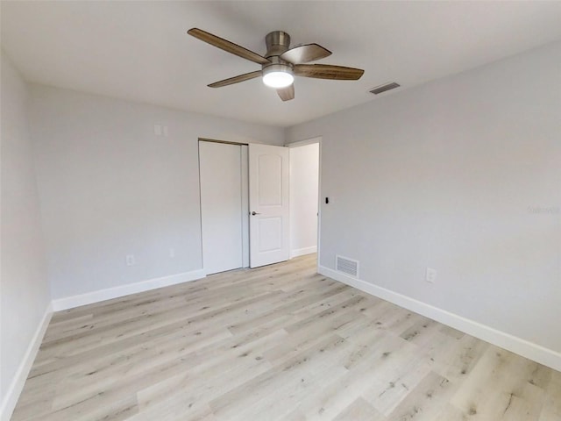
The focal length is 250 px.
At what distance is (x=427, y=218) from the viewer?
2.47 meters

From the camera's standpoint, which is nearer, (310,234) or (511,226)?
(511,226)

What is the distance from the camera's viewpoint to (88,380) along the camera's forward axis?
1695 mm

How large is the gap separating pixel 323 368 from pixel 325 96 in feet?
8.60

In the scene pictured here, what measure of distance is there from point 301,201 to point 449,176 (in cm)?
266

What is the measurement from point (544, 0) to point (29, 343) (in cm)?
403

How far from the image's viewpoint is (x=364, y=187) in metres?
3.05

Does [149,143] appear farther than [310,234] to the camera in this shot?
No

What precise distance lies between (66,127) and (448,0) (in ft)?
11.1

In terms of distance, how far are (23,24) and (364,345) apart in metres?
3.29

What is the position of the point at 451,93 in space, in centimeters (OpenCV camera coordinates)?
(156, -106, 223)

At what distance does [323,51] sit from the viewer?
1431 millimetres

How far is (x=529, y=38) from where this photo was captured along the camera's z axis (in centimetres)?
168

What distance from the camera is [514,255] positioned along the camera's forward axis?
1.95 meters

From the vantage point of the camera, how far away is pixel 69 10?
1417 millimetres

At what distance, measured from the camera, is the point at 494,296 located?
207cm

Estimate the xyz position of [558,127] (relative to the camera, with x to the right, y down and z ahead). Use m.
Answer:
(1.96, -0.58, 1.73)

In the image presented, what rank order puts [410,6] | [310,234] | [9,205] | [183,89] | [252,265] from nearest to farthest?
[410,6], [9,205], [183,89], [252,265], [310,234]

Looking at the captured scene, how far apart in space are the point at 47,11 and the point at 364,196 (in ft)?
10.0

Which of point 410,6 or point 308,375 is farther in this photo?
point 308,375

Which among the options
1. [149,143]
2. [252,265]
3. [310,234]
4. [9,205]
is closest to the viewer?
[9,205]

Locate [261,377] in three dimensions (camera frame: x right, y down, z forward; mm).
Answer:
(-131, 1162, 1713)

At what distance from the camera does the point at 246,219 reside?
3.97 meters
